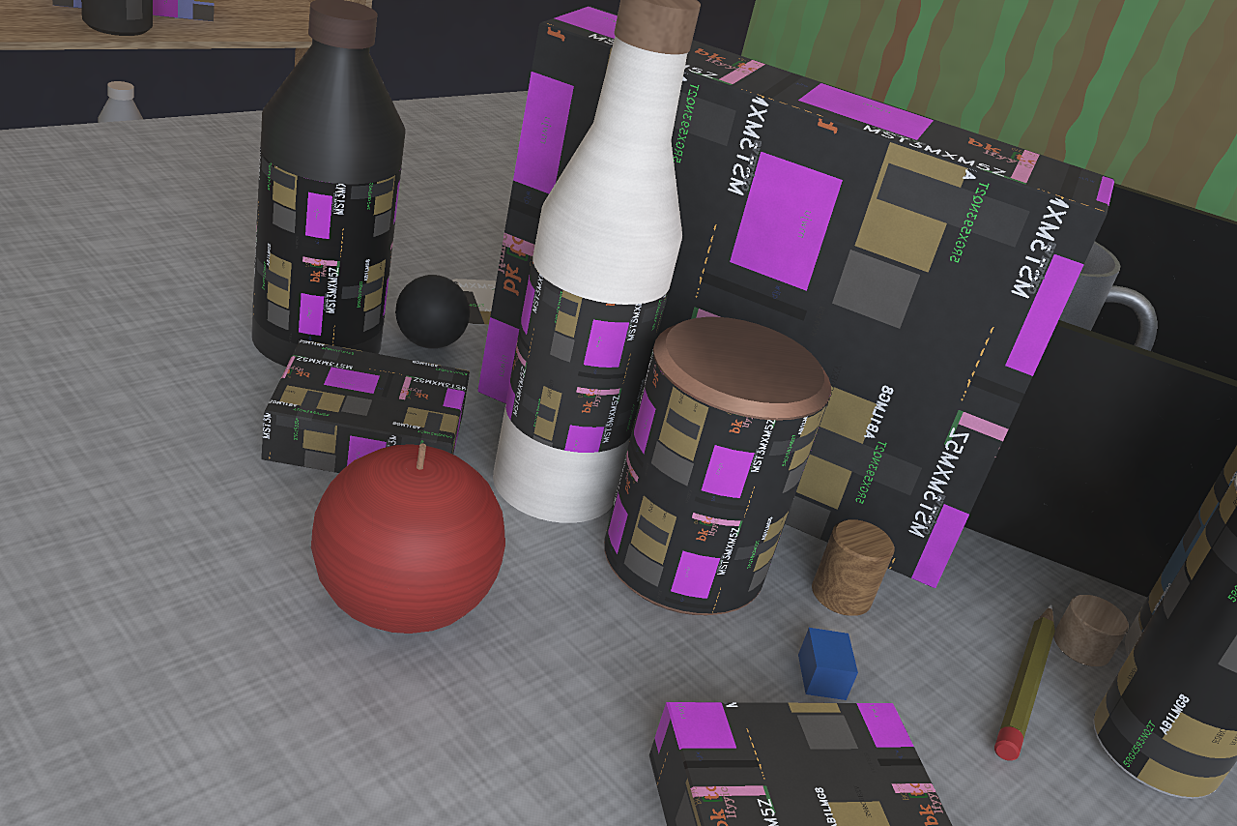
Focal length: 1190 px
the cylinder located at [1090, 630] vs the surface at [242, 257] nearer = the cylinder located at [1090, 630]
the pencil located at [1025, 688] camera distance = 50.2 centimetres
measured depth of the surface at [1218, 393] = 53.6 centimetres
the surface at [727, 719] observed depth = 42.3 centimetres
depth of the bottle located at [327, 192] = 55.5 centimetres
